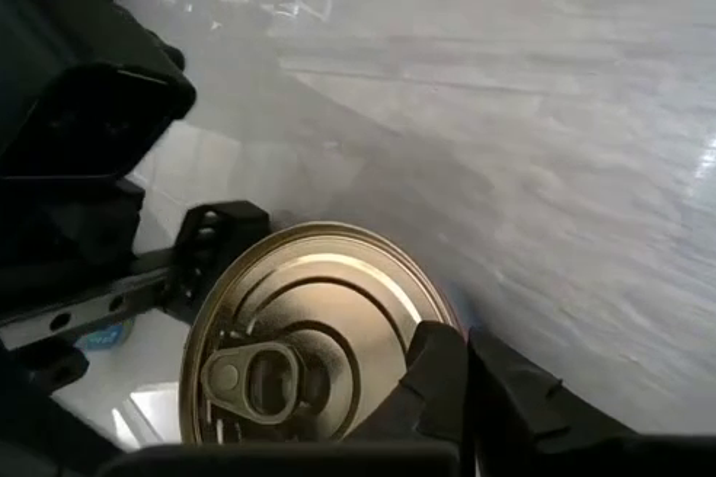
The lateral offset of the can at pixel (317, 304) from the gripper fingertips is 3.9 centimetres left.
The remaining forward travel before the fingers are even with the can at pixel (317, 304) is 2.1 centimetres.
